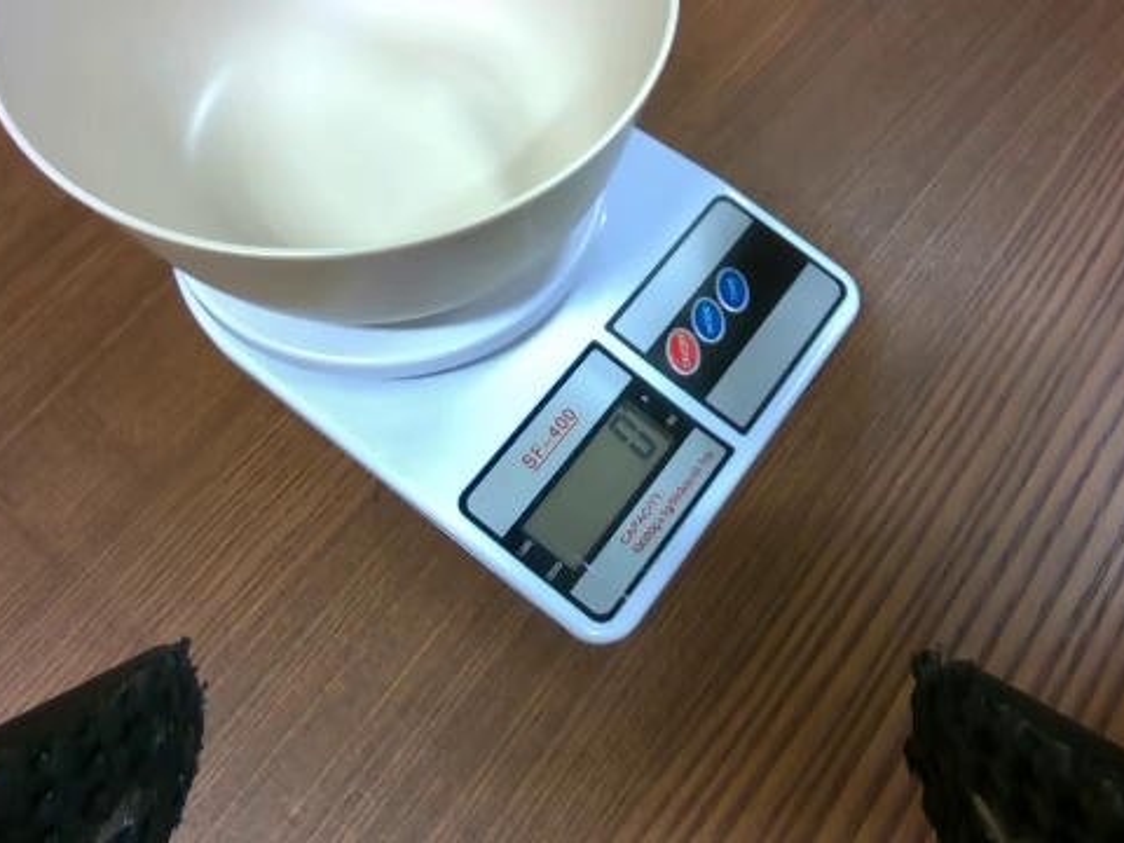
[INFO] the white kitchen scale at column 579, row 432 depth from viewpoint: 0.230 m
